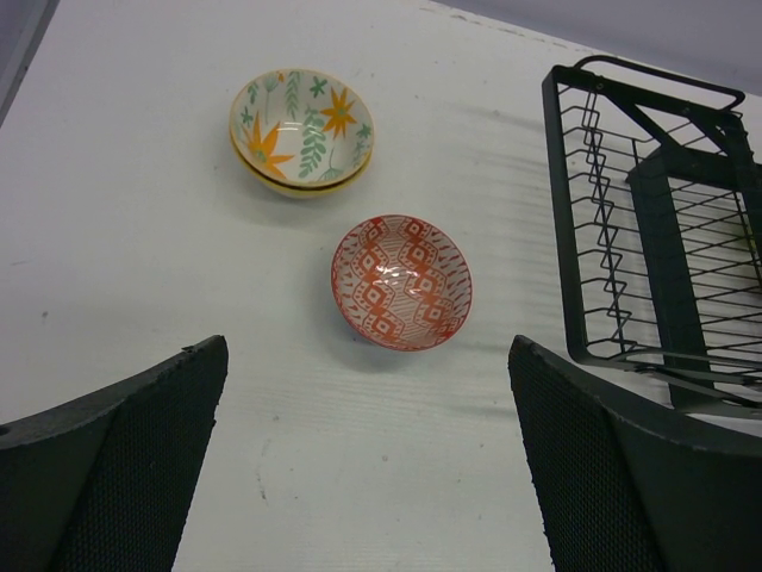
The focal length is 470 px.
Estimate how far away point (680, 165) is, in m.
0.541
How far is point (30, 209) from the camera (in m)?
0.376
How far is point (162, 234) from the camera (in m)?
0.395
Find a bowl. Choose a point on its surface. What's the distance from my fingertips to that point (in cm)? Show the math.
Where the fingertips would meet: pixel (363, 366), depth ≈ 14.8 cm
Bowl: pixel (400, 277), depth ≈ 42.6 cm
Ahead = object depth − fingertip depth = 42.6 − 14.8 = 27.8 cm
Right of the fingertips ≈ 1.9 cm
Down from the fingertips ≈ -3.6 cm
Straight-line distance = √(ahead² + right² + down²) = √(27.8² + 1.9² + (-3.6)²) = 28.1 cm
